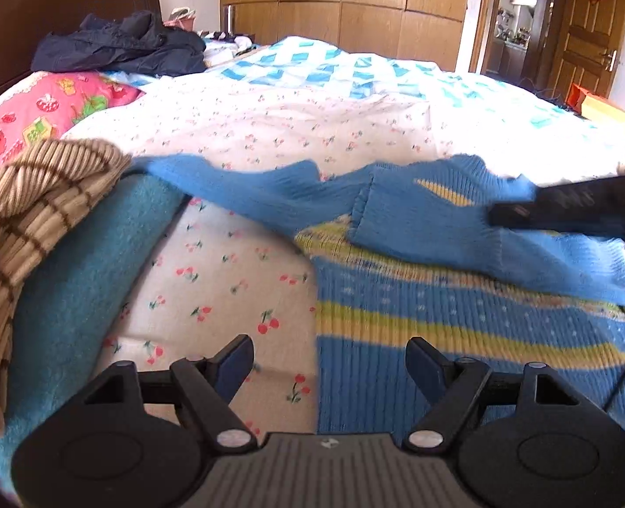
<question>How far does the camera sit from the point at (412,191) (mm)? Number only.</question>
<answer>288</answer>
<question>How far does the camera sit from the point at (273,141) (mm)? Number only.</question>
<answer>397</answer>
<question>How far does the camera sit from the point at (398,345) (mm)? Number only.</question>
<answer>182</answer>
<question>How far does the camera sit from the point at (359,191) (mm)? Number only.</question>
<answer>284</answer>
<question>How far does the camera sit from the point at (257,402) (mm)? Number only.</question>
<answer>164</answer>
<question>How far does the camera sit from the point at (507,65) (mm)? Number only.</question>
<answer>3512</answer>
